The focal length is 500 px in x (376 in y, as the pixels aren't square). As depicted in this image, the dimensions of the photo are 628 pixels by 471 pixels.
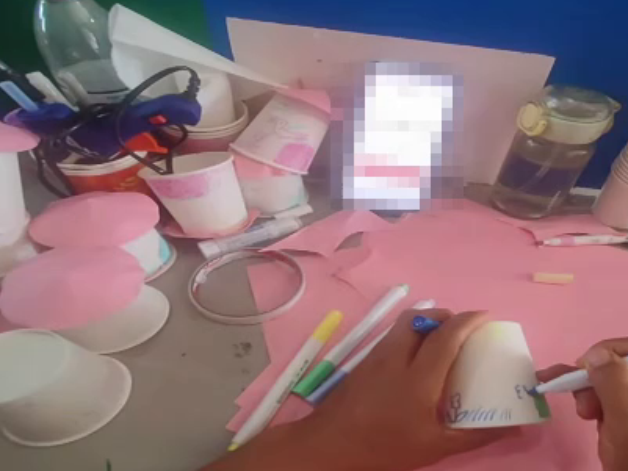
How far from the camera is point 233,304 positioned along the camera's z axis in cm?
40.1

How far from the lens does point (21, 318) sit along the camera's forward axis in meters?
0.333

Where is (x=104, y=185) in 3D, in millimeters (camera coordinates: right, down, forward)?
(-150, -51, 420)

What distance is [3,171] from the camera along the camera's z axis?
1.157 ft

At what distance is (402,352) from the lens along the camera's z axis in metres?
0.291

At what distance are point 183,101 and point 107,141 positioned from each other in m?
0.065

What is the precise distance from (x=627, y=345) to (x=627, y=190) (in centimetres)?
23.4

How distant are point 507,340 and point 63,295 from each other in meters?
0.264

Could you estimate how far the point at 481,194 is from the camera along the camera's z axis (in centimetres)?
48.5

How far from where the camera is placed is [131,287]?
33.6 centimetres

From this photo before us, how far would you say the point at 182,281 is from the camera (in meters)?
0.423

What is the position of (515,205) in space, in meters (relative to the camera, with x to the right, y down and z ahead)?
(0.197, -0.039, 0.457)

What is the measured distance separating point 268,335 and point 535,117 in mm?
295

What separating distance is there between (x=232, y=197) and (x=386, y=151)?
147mm

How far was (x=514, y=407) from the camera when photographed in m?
0.262

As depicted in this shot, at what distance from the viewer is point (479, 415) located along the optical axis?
0.870 feet

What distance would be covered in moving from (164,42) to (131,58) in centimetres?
2.9

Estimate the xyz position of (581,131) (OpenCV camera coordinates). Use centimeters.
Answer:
(20.6, -10.8, 34.7)
